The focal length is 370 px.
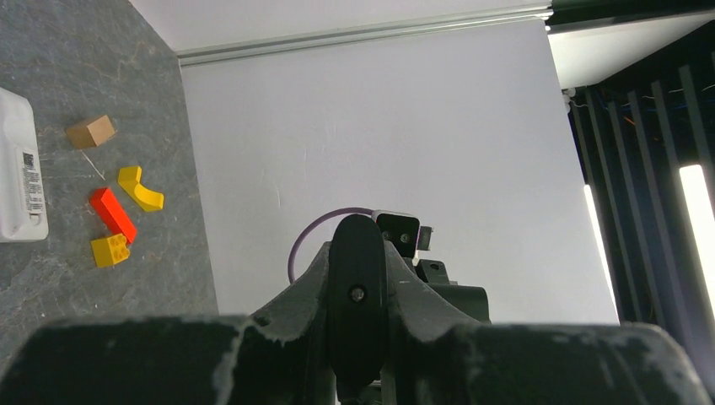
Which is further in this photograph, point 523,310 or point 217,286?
point 523,310

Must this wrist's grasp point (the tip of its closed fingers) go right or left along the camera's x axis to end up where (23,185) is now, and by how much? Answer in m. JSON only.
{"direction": "left", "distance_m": 0.282}

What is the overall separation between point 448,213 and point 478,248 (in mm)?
111

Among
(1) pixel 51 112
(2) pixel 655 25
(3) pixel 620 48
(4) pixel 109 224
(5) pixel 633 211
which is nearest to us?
(1) pixel 51 112

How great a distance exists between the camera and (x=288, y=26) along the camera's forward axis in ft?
2.713

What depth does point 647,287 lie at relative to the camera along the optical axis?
6.987ft

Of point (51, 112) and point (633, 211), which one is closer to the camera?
point (51, 112)

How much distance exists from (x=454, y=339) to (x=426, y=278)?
0.799 feet

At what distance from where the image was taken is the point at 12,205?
0.958ft

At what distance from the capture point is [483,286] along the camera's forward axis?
0.869 metres

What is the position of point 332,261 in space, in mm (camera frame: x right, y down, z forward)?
(-8, 15, 93)

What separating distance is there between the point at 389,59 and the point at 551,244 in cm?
60.5

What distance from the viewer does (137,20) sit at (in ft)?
2.062

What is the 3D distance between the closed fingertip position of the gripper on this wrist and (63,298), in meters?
0.364

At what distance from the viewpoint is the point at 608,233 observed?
225.9cm

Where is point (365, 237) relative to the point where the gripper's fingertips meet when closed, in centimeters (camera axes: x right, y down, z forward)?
(0.3, -1.0, -5.2)

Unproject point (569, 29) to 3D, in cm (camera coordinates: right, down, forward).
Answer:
(82.9, -69.8, 145.0)

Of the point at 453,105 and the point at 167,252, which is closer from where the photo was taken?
the point at 167,252

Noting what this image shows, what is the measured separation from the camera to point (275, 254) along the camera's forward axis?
0.837 meters

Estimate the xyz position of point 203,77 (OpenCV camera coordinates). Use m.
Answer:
(-0.378, -0.299, 0.858)

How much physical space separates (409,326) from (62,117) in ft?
1.603

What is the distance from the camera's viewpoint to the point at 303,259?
842mm

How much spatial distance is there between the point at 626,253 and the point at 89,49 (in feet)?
8.541

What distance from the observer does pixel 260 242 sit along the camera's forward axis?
0.836 m

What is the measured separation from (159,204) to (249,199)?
30.3 centimetres

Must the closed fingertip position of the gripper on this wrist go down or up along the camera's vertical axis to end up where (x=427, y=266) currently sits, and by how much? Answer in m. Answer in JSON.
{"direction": "down", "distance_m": 0.032}

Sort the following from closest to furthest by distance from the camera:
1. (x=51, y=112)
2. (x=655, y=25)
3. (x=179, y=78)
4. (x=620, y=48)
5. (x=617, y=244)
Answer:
(x=51, y=112) → (x=179, y=78) → (x=655, y=25) → (x=620, y=48) → (x=617, y=244)
